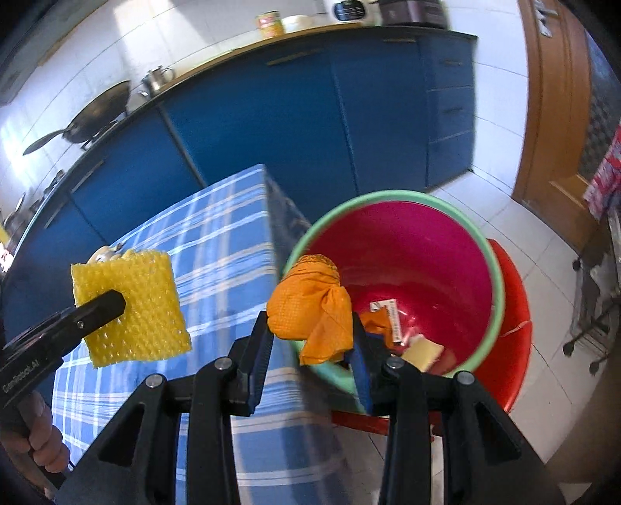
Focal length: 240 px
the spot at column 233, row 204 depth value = 37.0cm
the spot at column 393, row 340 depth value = 38.5cm
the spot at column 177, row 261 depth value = 31.3cm
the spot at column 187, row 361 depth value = 20.2cm
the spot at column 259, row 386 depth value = 7.5cm
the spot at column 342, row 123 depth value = 65.3cm
